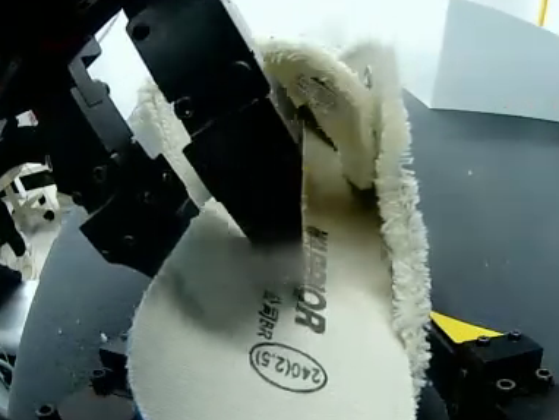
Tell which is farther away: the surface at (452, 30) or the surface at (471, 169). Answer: surface at (452, 30)
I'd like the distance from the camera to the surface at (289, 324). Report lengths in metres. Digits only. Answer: 0.070
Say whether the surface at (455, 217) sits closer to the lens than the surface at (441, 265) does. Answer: No
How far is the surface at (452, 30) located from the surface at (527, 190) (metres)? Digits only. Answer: 0.193
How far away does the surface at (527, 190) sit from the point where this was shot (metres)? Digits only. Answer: 0.195
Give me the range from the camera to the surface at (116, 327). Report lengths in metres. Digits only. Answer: 0.127
